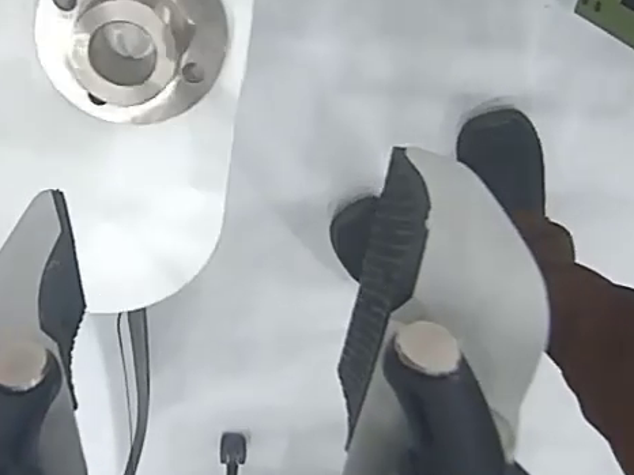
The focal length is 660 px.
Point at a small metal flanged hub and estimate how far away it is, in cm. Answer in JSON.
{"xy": [128, 14], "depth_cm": 17.2}
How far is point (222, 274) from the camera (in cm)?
100.7
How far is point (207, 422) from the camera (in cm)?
117.0
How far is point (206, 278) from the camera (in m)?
1.012
